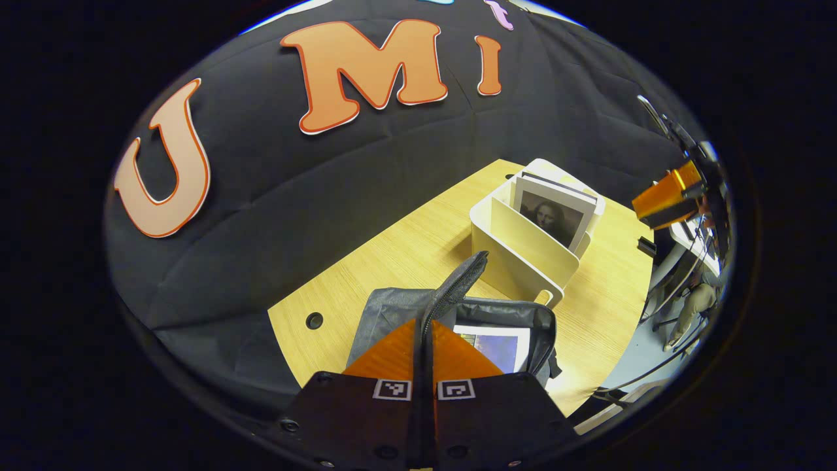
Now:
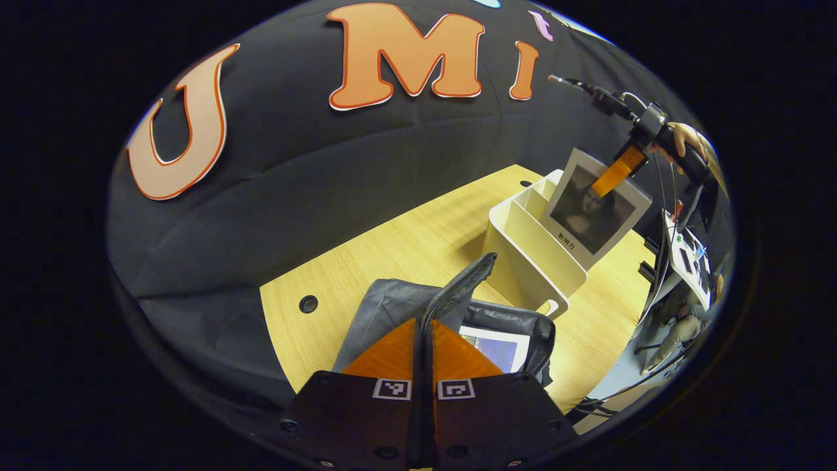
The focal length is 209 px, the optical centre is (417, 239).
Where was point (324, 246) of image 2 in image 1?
[322, 264]
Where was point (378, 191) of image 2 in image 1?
[364, 206]
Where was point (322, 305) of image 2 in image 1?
[327, 320]
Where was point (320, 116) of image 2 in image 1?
[294, 143]
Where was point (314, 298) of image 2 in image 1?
[319, 315]
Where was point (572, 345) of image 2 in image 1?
[577, 332]
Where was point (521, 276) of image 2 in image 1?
[512, 270]
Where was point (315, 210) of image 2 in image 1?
[307, 231]
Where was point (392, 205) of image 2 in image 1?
[380, 216]
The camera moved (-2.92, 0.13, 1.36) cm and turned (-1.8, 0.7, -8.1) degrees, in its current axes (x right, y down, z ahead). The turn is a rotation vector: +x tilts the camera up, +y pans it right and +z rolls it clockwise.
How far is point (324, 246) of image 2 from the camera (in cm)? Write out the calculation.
In image 1: (322, 264)
Lens distortion: small
With the camera's turn undone = (322, 264) rotated by (1.8, -0.7, 8.1) degrees = (317, 244)
Shift in x = 317 - 324 = -7 px, too small to triangulate
Depth ~ 53.3 cm
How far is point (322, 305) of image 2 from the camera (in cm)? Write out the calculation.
In image 1: (327, 320)
Lens distortion: too large to triangulate
Depth ~ 44.1 cm
